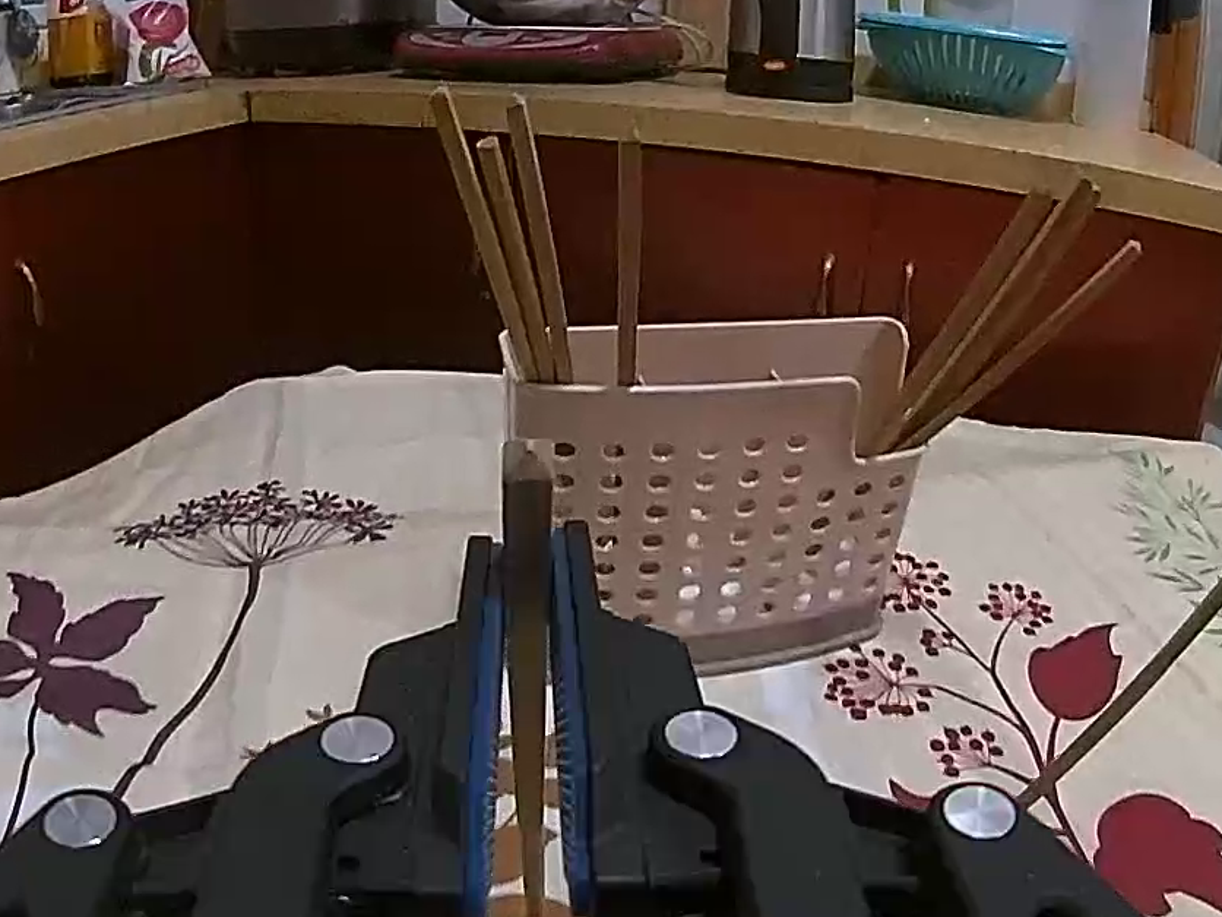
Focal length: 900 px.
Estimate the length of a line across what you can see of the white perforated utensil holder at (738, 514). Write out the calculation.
Actual span: about 15.9 cm
Edges: (711, 324), (723, 671)
Apparent span = sqrt((723 - 711)^2 + (671 - 324)^2) = 347 px
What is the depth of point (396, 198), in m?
0.981
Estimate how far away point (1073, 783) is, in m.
0.295
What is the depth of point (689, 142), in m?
0.810
